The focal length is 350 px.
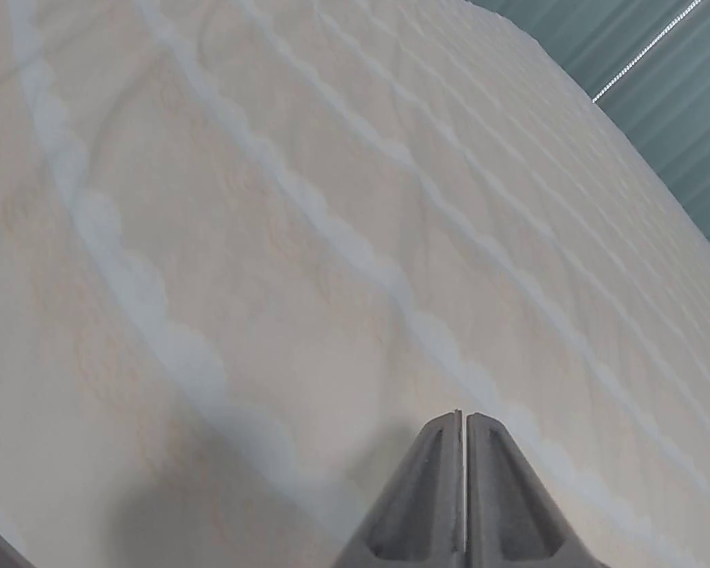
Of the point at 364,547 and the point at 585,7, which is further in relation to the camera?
the point at 585,7

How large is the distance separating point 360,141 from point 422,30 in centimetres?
27.2

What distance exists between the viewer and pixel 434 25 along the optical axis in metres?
0.378

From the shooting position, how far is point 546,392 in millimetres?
157

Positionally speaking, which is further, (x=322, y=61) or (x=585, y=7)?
(x=585, y=7)

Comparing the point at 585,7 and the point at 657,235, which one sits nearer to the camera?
the point at 657,235

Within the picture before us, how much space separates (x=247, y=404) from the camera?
4.14 inches

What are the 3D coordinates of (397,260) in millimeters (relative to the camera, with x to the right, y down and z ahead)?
(18, -11, 158)

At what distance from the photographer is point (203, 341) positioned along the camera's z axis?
0.109 m

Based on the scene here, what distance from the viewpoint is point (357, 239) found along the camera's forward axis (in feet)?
0.504

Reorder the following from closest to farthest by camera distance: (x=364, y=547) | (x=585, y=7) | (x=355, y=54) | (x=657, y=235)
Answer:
1. (x=364, y=547)
2. (x=355, y=54)
3. (x=657, y=235)
4. (x=585, y=7)

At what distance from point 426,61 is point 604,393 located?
322 mm

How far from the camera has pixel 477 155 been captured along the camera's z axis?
0.246 meters

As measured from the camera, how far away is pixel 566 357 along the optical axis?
17.6cm

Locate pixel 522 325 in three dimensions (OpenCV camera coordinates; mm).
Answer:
(87, 23, 173)

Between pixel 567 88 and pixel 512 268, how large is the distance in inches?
30.32

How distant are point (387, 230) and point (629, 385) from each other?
19.5 centimetres

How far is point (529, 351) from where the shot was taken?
166 millimetres

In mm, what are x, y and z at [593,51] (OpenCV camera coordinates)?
(872, -903, 971)

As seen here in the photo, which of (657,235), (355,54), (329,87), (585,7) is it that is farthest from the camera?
(585,7)

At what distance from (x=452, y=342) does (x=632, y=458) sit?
0.142 m

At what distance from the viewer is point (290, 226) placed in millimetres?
142

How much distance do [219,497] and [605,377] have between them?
0.212 meters
